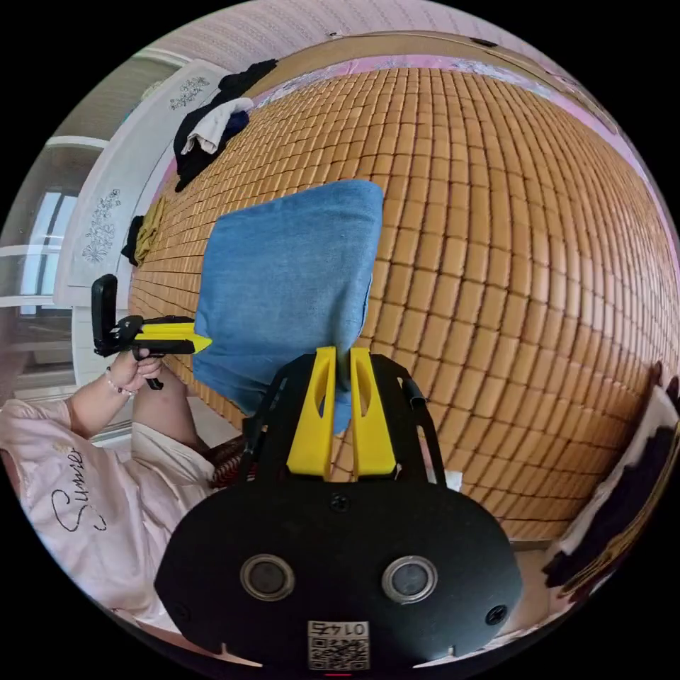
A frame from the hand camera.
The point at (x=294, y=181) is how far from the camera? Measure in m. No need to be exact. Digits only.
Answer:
0.22
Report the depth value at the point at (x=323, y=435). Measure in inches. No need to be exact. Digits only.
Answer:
3
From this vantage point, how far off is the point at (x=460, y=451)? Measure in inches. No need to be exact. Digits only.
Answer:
6
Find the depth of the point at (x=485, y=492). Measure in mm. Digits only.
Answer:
142
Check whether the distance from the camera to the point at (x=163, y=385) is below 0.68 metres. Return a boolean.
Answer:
true
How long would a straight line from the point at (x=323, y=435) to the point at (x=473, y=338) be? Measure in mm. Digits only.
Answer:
152
